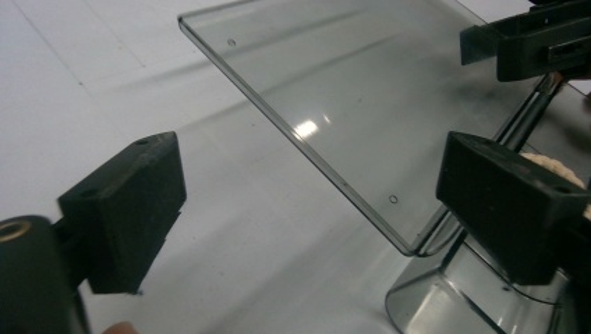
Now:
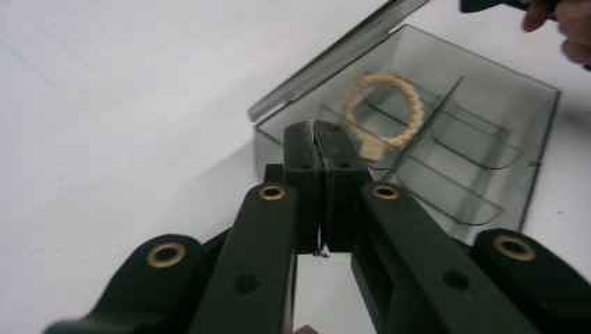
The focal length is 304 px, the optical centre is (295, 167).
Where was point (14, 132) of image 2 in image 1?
[18, 166]
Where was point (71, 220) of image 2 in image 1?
out of view
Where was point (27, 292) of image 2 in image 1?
out of view
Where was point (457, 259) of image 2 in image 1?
on the gripper
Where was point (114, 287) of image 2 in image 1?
on the gripper
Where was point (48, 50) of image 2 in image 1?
[75, 22]
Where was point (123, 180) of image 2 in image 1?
[186, 281]
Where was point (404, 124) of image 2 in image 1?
hidden
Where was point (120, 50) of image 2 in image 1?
[176, 39]
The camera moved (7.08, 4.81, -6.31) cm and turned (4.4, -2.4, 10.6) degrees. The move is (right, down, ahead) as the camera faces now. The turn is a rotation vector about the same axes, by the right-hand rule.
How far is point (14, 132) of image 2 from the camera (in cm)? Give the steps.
In image 1: (18, 166)
Lens distortion: small
With the camera's turn undone = (18, 166) rotated by (-4.4, 2.4, -10.6) degrees = (45, 237)
Shift in y = 237 - 132 = 105 px
Pixels from centre = 237 - 167 = 70 px
Depth = (focal length · move down - pixels from centre · move ahead) / shift = (304 · 4.81 - 70 · (-6.31)) / 105 = (1462.24 - (-441.7)) / 105 = 1903.94 / 105 = 18.1 cm
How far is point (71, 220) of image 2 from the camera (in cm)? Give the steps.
In image 1: out of view, so can't triangulate
Estimated depth ≈ 15.0 cm
